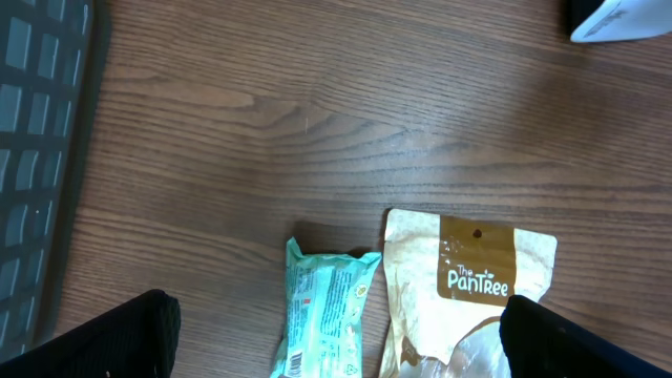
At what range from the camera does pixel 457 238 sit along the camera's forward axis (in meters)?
0.281

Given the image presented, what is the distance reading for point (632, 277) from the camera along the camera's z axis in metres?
0.305

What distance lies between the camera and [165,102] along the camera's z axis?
0.286 meters

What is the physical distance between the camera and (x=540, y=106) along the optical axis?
0.293m

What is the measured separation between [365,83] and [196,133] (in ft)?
0.490

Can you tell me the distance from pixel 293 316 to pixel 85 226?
0.195 metres

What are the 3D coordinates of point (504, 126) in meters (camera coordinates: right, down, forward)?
(0.145, -0.055, 0.294)

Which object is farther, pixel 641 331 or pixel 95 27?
pixel 641 331

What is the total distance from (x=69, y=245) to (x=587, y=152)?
0.456 metres

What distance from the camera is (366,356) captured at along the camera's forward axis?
0.304 metres

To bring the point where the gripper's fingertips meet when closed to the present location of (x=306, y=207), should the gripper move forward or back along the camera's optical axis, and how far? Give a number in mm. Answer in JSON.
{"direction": "forward", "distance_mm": 199}

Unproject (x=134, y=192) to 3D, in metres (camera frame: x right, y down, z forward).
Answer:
(-0.173, 0.002, 0.290)

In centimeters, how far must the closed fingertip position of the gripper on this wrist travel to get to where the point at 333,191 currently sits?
20.1

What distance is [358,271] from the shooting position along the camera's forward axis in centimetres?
27.0

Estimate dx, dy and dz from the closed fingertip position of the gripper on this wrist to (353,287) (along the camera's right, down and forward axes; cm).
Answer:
(1.4, 4.3, 17.5)

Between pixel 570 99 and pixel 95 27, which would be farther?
pixel 570 99

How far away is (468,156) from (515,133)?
4.5cm

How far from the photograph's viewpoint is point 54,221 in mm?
249

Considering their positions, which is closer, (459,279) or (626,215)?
(459,279)

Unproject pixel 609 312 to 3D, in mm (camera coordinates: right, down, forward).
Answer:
(247, 111, 306)

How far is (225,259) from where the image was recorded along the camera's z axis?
295 mm

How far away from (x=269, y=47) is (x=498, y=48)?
0.194 meters

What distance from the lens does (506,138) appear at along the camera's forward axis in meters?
0.294

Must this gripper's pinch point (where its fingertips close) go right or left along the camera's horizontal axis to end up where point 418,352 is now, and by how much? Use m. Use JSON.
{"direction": "right", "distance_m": 0.064}

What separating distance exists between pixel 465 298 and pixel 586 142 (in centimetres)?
17.5
